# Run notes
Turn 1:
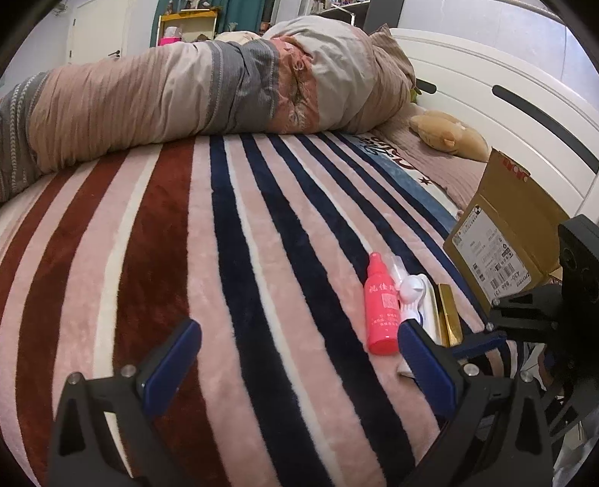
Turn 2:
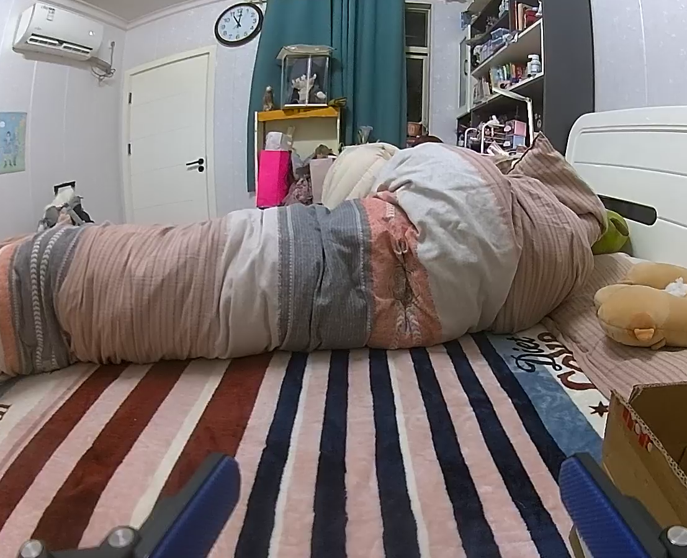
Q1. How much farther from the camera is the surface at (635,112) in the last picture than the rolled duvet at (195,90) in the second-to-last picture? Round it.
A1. 52cm

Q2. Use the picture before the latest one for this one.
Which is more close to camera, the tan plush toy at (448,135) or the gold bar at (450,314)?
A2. the gold bar

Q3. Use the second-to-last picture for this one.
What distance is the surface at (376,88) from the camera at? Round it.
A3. 50cm

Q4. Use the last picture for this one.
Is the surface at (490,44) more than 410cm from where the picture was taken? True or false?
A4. false

